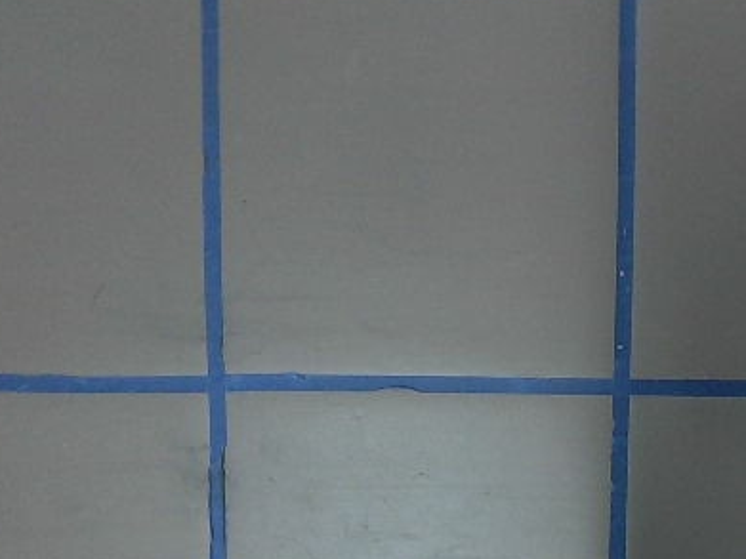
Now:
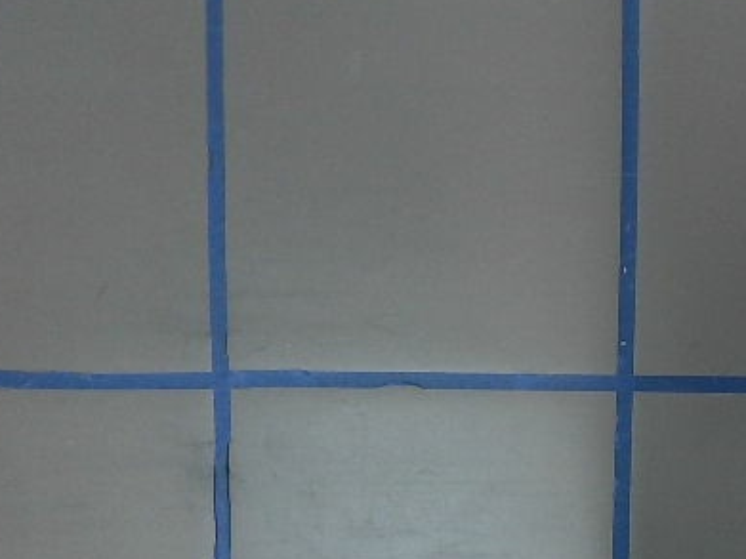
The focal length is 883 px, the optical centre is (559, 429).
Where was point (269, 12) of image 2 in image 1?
[265, 14]
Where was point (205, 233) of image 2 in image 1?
[200, 236]
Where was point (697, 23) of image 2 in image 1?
[694, 26]
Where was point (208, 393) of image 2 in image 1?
[203, 397]
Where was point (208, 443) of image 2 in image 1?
[204, 447]
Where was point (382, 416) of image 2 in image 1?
[378, 420]
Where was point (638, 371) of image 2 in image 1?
[634, 374]
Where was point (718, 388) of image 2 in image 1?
[715, 391]
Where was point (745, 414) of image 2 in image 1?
[742, 418]
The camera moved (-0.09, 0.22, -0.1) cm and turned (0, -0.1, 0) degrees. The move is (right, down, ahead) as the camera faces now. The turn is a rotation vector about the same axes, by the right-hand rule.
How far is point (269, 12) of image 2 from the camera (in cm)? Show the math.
In image 1: (265, 14)
Lens distortion: small
Corrected for the turn = (265, 14) rotated by (0, 0.1, 0) degrees = (267, 14)
Shift in x = 267 - 269 = -2 px, too small to triangulate
Estimated depth ≈ 51.0 cm
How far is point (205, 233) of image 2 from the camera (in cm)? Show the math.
In image 1: (200, 236)
Lens distortion: small
Corrected for the turn = (200, 236) rotated by (0, 0.1, 0) degrees = (202, 236)
Shift in x = 202 - 205 = -3 px, too small to triangulate
Estimated depth ≈ 52.1 cm
